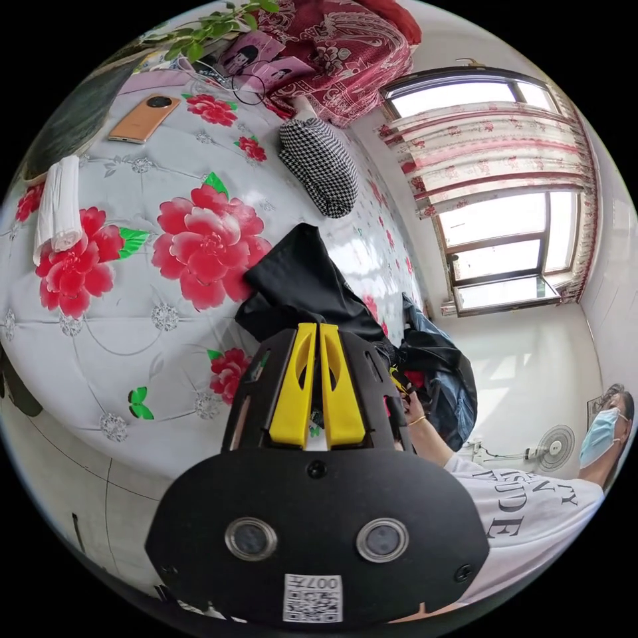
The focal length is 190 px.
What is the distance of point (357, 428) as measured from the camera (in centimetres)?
6.3

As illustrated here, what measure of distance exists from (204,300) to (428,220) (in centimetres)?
202.1

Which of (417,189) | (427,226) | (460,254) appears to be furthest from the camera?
(460,254)

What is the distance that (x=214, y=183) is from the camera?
23.4 cm

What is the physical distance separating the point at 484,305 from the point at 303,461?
2625 mm

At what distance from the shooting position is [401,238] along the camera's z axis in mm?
1539

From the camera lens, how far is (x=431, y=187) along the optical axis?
3.963ft

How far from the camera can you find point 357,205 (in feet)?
2.514

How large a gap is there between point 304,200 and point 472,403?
1.169 m

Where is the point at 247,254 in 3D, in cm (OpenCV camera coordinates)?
(-12.2, -11.8, 28.6)

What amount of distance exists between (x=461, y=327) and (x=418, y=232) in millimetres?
1518

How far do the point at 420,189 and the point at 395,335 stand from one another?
139.5 cm

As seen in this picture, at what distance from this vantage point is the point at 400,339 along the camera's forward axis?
97.6 cm

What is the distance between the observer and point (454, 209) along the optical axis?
1.221 m

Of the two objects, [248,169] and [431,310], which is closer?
[248,169]

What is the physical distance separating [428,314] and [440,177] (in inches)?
70.95

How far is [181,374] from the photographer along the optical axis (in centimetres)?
18.7

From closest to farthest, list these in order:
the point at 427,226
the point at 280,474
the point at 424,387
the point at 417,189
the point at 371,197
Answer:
the point at 280,474 < the point at 424,387 < the point at 371,197 < the point at 417,189 < the point at 427,226

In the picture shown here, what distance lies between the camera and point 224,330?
245 mm

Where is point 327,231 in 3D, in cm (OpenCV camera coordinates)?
(1.9, -27.0, 50.6)

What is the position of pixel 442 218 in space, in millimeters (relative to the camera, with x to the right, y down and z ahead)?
(1359, -1175, 1624)

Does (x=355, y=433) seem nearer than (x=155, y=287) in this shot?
Yes

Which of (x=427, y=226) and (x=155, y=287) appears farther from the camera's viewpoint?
(x=427, y=226)
